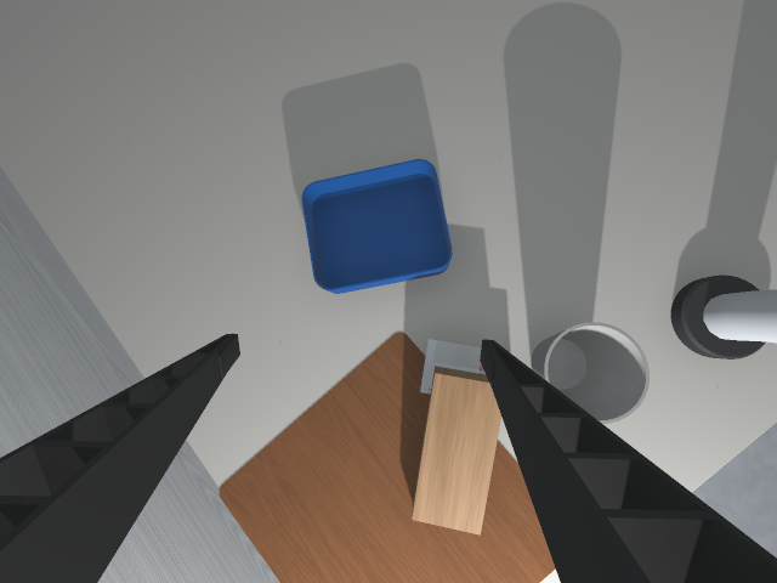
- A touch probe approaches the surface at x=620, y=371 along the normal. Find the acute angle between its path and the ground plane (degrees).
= 8
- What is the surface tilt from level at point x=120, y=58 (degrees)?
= 0
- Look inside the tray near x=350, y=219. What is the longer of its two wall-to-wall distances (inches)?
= 6.2
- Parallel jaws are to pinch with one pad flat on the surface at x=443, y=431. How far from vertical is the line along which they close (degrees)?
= 11
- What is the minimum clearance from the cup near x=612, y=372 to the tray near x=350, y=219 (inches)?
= 5.1
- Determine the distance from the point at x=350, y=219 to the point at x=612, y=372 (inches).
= 13.2
